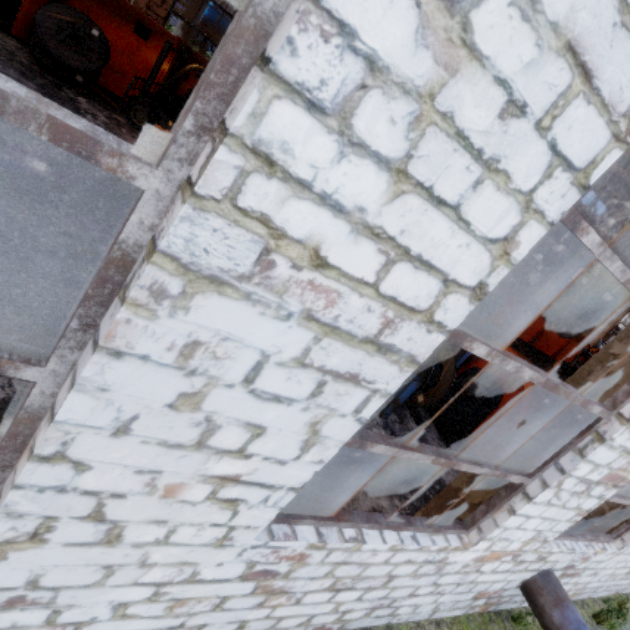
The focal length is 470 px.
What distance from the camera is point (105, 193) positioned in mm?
9374

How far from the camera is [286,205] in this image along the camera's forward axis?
1.90 metres

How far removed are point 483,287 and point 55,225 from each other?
713cm

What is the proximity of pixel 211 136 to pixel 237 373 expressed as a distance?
1.11 m

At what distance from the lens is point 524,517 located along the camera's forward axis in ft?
16.2

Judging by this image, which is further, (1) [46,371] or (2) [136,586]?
(2) [136,586]

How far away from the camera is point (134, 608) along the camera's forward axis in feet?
11.7

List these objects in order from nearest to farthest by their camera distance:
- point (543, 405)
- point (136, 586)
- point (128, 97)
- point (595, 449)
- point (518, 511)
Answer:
point (136, 586) → point (595, 449) → point (518, 511) → point (543, 405) → point (128, 97)

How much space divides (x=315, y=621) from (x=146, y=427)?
379 centimetres

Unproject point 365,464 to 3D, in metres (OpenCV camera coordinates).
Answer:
(0.86, 2.46, 7.58)

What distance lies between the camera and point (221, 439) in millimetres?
2667

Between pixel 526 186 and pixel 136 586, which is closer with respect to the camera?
pixel 526 186

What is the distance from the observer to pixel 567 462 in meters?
4.54

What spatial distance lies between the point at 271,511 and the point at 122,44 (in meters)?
13.9

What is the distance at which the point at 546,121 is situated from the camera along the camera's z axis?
1.96 metres

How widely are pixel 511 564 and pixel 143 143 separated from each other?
483 inches

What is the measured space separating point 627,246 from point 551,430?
32.1 metres

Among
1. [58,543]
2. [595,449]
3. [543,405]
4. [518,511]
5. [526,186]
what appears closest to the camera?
[526,186]

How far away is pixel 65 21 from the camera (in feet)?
39.5

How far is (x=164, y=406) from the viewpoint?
94.3 inches

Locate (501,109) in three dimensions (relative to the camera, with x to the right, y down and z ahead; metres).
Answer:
(0.77, -0.84, 1.88)

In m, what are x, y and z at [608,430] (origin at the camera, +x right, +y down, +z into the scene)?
(2.92, 1.15, 4.33)
